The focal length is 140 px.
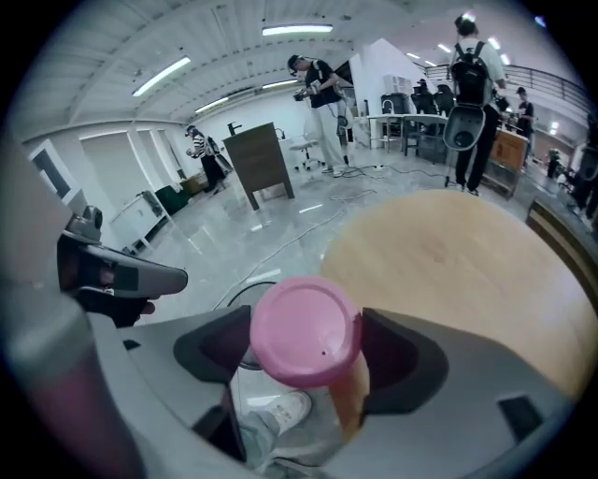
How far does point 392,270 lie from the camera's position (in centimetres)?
14.5

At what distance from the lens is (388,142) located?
87.58 inches

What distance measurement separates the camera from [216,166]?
7.605 feet

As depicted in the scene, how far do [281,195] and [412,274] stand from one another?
1.555 metres

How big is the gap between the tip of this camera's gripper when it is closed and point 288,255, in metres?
0.715

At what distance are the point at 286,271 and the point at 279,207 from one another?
774mm

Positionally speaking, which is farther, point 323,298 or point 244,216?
point 244,216

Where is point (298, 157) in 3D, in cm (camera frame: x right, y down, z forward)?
(-8.4, -153.4, 241.8)

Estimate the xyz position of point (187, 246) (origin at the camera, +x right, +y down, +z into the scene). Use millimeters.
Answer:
(-1196, 71, 1218)

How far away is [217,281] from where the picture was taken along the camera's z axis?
0.781m

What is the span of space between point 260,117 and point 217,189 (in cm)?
294.1

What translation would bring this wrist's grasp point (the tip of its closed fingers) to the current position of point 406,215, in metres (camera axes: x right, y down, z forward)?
(0.182, -0.094, 0.098)

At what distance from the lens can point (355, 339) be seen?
7.6 centimetres

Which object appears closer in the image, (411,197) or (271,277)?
(411,197)

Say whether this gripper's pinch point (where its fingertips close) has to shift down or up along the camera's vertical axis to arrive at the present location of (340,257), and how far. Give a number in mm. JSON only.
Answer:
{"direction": "up", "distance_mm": 30}

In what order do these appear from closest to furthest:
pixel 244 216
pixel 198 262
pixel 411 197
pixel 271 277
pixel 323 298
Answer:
pixel 323 298, pixel 411 197, pixel 271 277, pixel 198 262, pixel 244 216

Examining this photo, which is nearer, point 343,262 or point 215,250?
point 343,262

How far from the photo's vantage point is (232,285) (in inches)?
28.79

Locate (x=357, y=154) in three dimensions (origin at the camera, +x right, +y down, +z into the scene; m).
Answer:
(1.070, -1.671, 2.433)

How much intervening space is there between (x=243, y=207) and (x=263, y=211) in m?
0.406

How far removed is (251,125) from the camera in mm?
3676

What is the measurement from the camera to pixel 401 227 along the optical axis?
18.9cm

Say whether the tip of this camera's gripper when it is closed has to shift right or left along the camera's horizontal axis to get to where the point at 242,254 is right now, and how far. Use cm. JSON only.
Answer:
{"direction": "left", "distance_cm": 40.9}

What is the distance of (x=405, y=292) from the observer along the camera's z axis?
4.82 inches

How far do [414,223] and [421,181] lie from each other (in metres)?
1.615

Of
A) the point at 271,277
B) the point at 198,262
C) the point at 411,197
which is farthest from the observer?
the point at 198,262

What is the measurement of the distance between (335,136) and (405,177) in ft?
3.088
